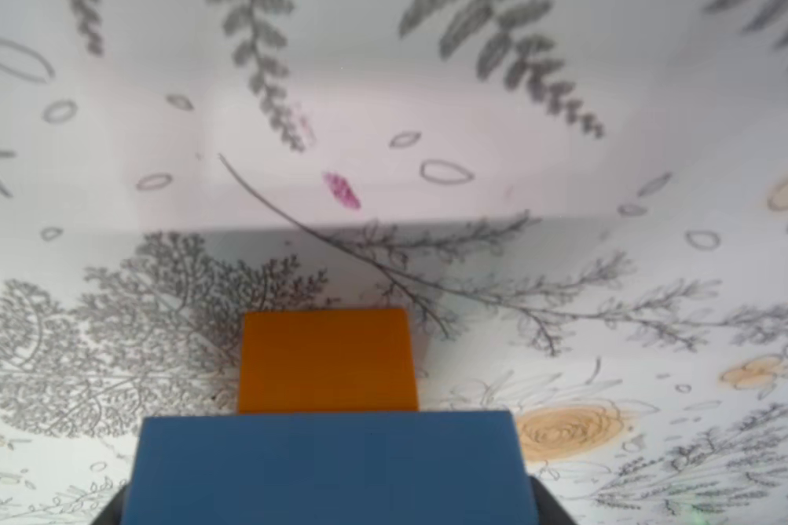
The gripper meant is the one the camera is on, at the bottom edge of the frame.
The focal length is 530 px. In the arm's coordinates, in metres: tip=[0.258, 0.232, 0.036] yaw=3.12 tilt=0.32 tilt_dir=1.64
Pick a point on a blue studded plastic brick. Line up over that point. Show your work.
Blue studded plastic brick: at (327, 482)
Where the gripper would land: (325, 506)
Error right in the picture ≈ 0.000 m
Error up in the picture ≈ 0.019 m
Picture right, in the arm's axes = (cos(yaw), sin(yaw)) = (cos(3.12), sin(3.12)) = (-1.000, 0.022)
Picture up, in the arm's axes = (-sin(yaw), cos(yaw)) = (-0.022, -1.000)
Move = error right * picture right + error up * picture up = 0.000 * (-1.000, 0.022) + 0.019 * (-0.022, -1.000) = (0.000, -0.019) m
Target = tip + move = (0.258, 0.232) + (0.000, -0.019) = (0.258, 0.213) m
Distance to move = sqrt(0.000^2 + (-0.019)^2) = 0.019 m
Lined up already (within 0.02 m)? 0.019 < 0.02, so yes
